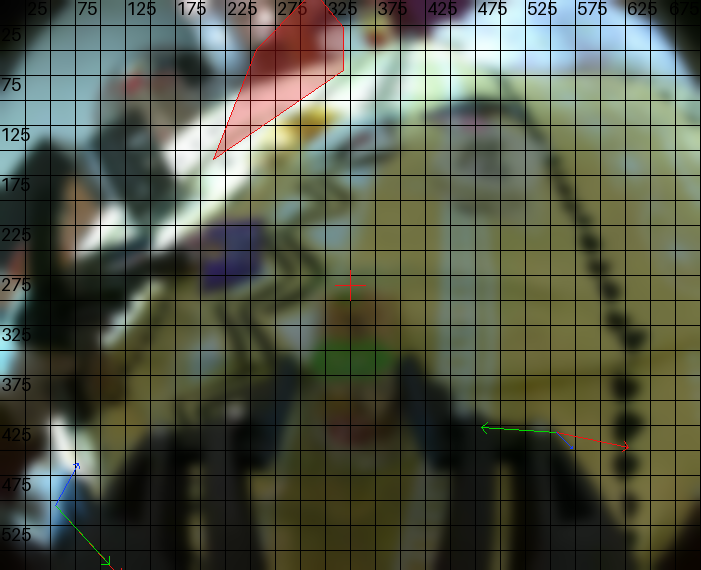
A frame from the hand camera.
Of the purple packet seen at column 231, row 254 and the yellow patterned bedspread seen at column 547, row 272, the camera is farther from the purple packet.
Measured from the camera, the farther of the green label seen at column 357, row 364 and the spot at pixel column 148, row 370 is the spot at pixel column 148, row 370.
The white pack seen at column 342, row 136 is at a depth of 242 millimeters.
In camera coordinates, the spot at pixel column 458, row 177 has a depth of 147 millimeters.
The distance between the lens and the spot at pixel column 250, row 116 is 497 millimeters.
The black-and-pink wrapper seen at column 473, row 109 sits 220 millimeters from the camera.
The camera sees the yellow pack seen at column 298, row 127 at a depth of 282 millimeters.
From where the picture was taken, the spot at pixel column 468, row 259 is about 130 millimeters away.
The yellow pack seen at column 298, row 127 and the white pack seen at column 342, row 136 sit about 81 millimeters from each other.
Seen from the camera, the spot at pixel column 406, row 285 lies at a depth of 134 millimeters.
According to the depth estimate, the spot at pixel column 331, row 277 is 153 millimeters from the camera.
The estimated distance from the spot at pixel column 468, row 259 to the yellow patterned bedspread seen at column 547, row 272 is 45 millimeters.
